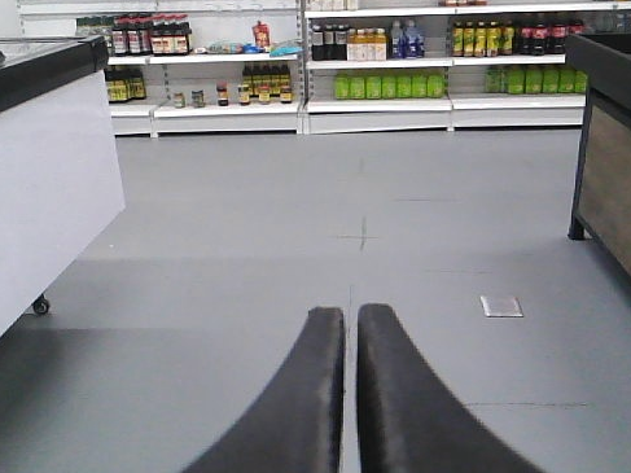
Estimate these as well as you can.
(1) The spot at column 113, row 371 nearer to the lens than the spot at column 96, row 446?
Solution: No
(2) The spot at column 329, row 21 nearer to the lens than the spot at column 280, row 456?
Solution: No
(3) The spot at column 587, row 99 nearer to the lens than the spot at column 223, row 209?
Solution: Yes
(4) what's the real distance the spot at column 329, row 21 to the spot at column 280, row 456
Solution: I get 4.02 m.
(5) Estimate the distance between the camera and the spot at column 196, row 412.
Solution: It's about 1.59 m away.
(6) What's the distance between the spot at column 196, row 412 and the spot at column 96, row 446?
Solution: ~0.23 m
